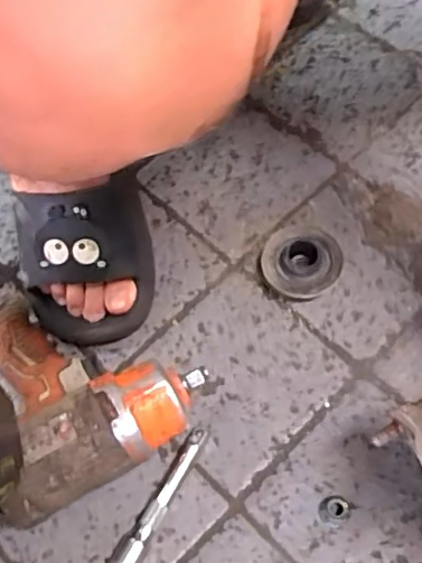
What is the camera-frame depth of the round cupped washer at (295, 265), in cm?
59.1
